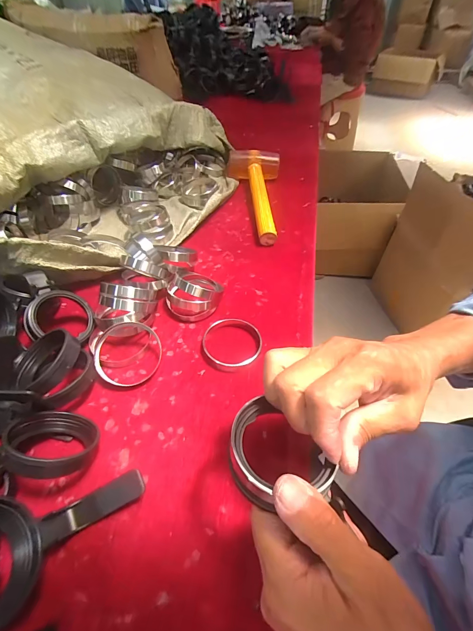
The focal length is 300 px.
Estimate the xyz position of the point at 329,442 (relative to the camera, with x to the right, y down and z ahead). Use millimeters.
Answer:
(54, 74, 176)

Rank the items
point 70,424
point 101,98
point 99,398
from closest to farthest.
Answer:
1. point 70,424
2. point 99,398
3. point 101,98

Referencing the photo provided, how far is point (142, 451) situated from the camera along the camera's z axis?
290mm

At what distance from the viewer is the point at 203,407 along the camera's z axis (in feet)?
1.051

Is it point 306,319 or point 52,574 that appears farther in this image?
point 306,319

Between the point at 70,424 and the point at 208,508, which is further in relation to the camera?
the point at 70,424

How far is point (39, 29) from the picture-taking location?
84.7 cm

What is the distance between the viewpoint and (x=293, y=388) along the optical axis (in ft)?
0.620

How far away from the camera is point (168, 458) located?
287 millimetres

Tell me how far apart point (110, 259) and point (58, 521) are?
12.01 inches

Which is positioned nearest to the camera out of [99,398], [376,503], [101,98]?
[99,398]

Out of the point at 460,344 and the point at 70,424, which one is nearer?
the point at 460,344

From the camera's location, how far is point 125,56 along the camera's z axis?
846mm

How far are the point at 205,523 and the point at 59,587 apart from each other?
11.2cm

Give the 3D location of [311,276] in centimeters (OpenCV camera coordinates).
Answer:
(11.4, -6.0, 45.9)

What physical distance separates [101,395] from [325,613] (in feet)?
0.884

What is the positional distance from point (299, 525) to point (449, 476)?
287mm

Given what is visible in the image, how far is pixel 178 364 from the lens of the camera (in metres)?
0.357

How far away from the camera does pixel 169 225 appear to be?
52.1 cm

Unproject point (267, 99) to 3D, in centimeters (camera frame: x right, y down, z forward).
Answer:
(12.1, -84.6, 118.5)

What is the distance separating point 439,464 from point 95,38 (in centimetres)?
122.0

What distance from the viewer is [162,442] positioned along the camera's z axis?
0.296 m

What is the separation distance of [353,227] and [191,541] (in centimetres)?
139.5
